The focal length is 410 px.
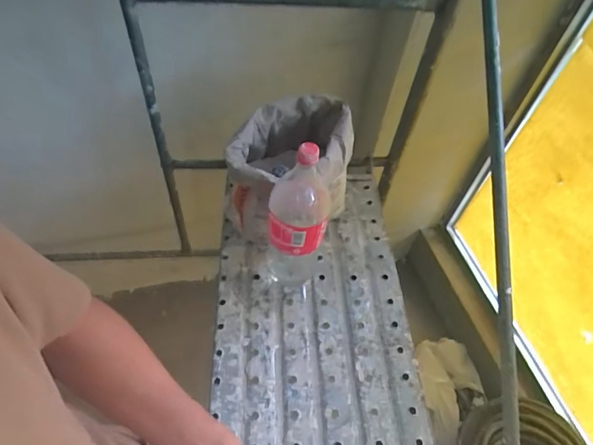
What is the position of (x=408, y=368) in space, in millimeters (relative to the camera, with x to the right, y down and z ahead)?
(206, 267, 747)

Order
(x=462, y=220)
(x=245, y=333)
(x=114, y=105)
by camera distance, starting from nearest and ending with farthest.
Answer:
(x=245, y=333)
(x=114, y=105)
(x=462, y=220)

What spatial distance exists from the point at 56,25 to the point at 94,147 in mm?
303

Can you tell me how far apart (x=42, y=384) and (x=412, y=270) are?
5.103 ft

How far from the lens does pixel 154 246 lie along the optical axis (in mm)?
1304

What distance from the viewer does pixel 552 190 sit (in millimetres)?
1115

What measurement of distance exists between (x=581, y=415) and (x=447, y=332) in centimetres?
48.2

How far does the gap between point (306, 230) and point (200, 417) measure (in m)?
0.308

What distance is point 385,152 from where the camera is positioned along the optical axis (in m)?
1.040

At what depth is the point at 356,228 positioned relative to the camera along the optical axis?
3.062 feet

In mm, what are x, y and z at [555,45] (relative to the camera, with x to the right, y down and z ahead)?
(623, -425, 981)

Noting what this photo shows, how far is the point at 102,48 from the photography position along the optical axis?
86.1 centimetres

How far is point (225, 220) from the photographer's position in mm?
916

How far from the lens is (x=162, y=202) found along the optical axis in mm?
1157

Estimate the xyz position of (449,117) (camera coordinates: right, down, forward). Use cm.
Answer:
(46.6, -31.8, 124.0)

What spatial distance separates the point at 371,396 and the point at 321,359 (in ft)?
0.351

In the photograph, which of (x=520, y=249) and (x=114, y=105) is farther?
(x=520, y=249)

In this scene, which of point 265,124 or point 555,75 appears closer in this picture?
point 265,124

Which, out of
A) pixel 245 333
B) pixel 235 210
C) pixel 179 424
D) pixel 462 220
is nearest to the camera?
pixel 179 424

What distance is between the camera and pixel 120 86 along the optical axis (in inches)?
35.99

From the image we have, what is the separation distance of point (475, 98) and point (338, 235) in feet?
1.987

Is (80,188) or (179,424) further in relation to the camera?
(80,188)

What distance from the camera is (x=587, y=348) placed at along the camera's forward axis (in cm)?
112.6
